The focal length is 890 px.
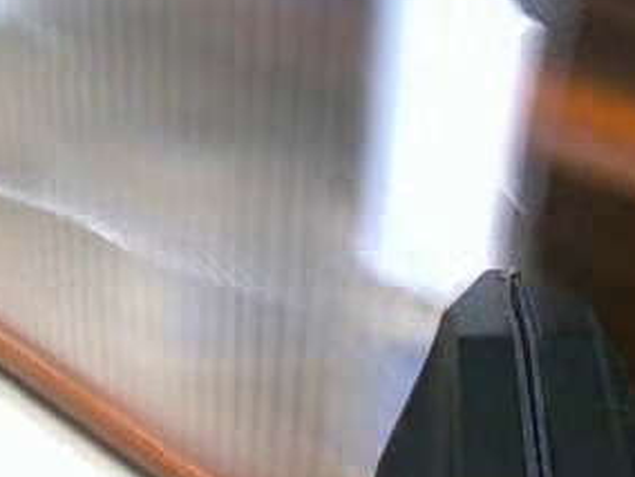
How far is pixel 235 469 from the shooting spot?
274mm

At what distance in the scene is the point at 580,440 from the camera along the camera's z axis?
0.07 metres

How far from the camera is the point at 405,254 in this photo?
0.663ft

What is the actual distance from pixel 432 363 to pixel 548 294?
0.01m

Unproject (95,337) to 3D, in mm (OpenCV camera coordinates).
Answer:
(-72, 32, 301)

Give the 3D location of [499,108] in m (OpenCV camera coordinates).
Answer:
(0.037, -0.026, 0.177)

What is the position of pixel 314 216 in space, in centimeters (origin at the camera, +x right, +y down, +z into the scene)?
(0.0, -0.5, 21.9)

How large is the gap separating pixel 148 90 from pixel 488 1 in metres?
0.11

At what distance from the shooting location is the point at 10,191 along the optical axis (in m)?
0.31

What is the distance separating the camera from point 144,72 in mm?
249

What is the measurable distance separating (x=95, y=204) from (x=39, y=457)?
88 millimetres

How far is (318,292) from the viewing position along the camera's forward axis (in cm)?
22.7

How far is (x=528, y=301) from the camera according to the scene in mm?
93

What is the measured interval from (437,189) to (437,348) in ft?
0.33

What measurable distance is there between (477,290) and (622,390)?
2.3 cm

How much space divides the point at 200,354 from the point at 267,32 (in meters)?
0.10

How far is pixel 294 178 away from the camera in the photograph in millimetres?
220

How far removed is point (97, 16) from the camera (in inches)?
10.05
